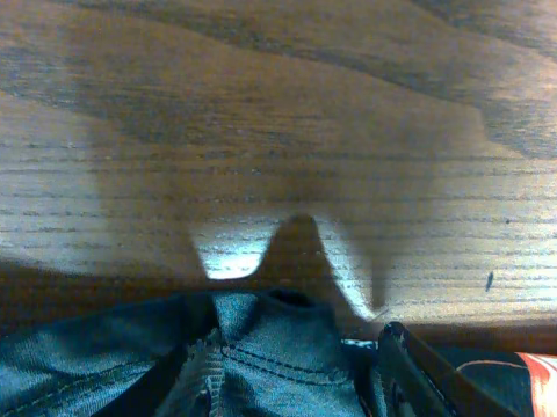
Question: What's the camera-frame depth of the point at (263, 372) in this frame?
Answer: about 0.097 m

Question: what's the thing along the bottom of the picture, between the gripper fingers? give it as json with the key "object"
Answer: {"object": "dark fabric with stitched seams"}

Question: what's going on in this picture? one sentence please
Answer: a robot's gripper is over some dark, stitched fabric lying on a wood-grain surface, with light reflecting off the wood.

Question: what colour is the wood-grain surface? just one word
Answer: brown

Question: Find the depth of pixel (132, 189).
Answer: about 0.082 m

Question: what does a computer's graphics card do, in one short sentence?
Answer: it handles the work of drawing images and video for the screen.

